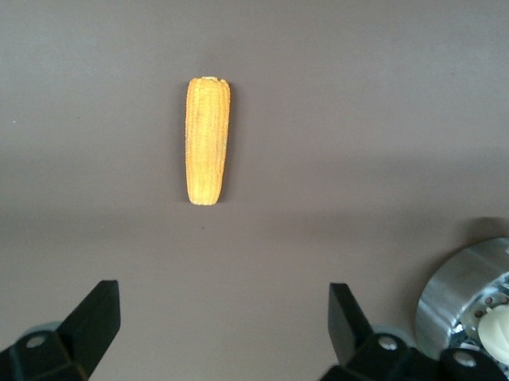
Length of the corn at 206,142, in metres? about 0.153 m
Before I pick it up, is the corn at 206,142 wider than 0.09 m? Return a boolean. false
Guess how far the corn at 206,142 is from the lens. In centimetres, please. about 41.4 cm
